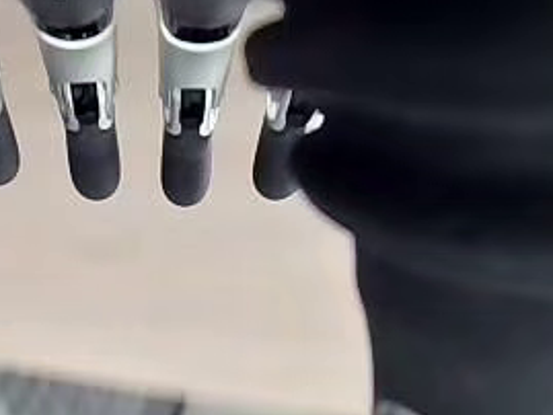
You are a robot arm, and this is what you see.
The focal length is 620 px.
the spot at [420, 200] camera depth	2.7 inches
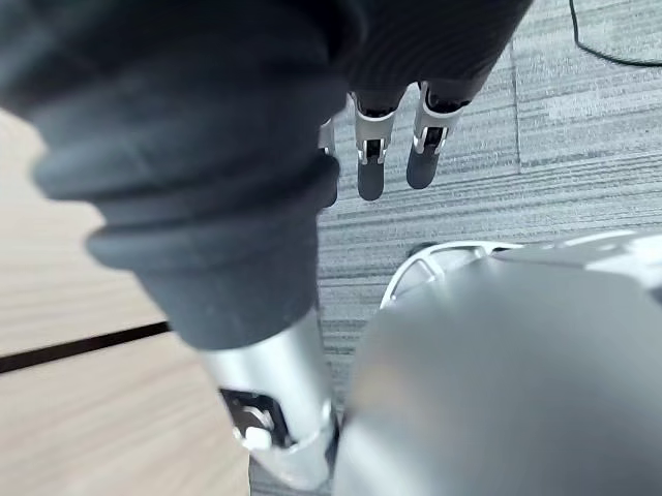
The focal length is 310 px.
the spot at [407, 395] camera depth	2.5 inches
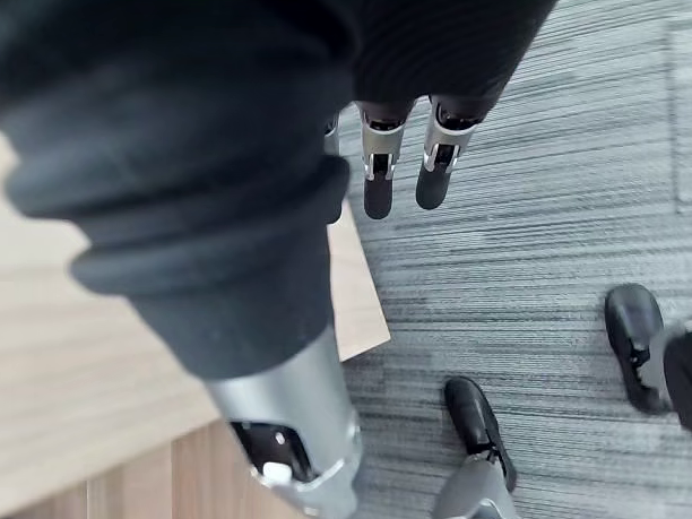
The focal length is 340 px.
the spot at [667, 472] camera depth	19.0 inches
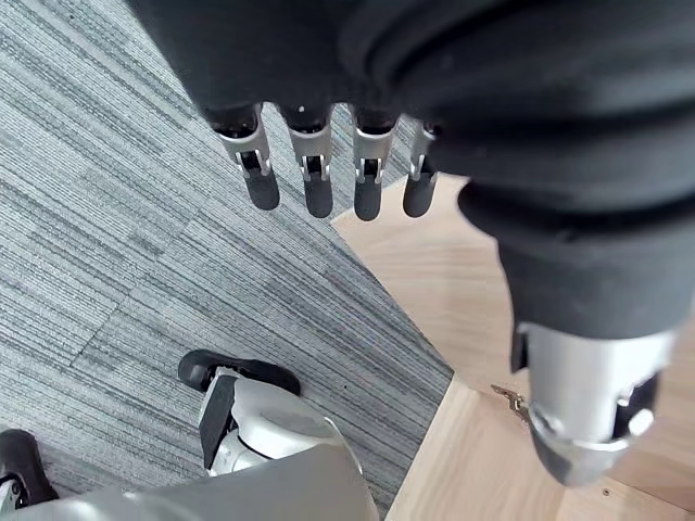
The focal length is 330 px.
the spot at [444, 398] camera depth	26.6 inches
